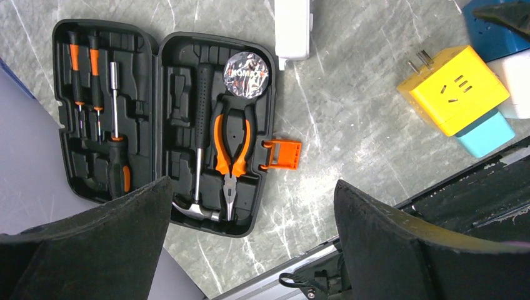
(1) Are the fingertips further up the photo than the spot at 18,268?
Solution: Yes
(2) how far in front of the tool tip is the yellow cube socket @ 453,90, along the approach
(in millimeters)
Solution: Roughly 115 mm
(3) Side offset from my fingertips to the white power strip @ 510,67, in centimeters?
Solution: 21.8 cm to the right
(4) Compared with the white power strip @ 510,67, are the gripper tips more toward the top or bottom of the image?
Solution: Bottom
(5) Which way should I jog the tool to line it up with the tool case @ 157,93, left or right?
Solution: Left
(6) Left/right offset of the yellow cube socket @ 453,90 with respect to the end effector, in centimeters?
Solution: 17.5 cm to the right
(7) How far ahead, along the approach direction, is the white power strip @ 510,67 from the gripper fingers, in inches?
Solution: Roughly 4.9 in
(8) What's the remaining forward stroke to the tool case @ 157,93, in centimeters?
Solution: Roughly 18.4 cm
